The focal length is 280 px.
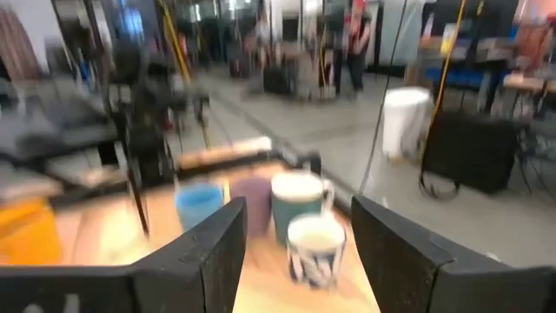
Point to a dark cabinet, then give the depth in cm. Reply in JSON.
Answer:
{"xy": [473, 149], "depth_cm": 213.3}

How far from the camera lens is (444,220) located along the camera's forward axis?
1908mm

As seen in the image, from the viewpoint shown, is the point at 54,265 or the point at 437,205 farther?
the point at 437,205

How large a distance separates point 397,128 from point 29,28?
427.6 centimetres

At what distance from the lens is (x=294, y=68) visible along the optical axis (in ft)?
15.844

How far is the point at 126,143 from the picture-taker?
64.9 cm

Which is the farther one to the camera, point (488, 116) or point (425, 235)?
point (488, 116)

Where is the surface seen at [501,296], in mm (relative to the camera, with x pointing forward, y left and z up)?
(45, -36, -22)

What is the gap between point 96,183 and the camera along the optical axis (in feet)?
2.385

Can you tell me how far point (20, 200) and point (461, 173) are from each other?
8.565 feet

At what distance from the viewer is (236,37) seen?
16.271ft

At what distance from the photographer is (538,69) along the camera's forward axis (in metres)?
2.160

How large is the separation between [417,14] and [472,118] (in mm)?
3108

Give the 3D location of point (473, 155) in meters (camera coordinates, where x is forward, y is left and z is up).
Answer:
(2.146, -1.511, 0.032)

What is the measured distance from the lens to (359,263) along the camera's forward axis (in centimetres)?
49.9

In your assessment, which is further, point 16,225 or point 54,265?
point 54,265

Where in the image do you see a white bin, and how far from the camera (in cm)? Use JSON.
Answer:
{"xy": [407, 122], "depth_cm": 268.0}

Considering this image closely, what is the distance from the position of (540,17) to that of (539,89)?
1.936 ft

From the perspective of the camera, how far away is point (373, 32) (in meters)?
4.639
